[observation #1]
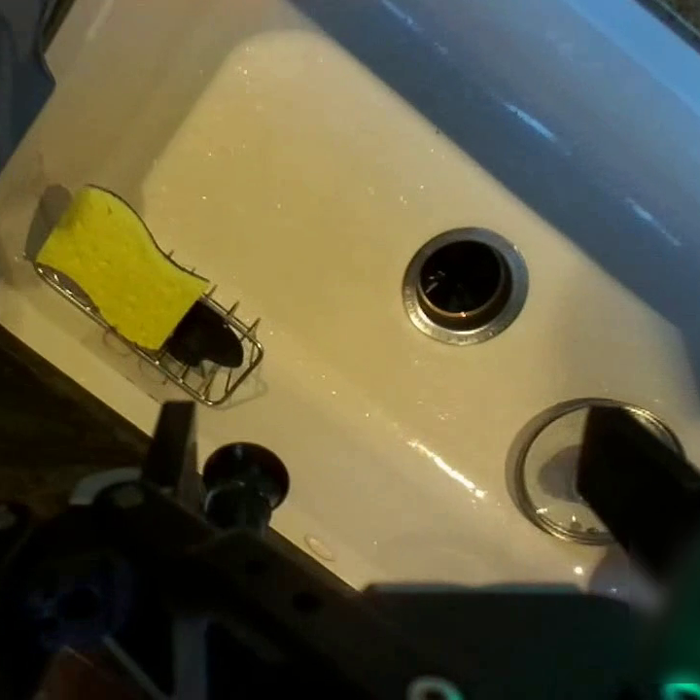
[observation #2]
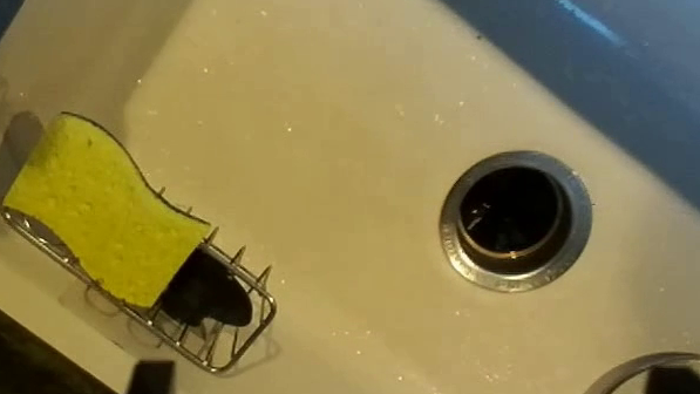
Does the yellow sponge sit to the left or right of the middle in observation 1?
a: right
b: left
b
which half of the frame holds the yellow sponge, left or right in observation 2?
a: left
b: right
a
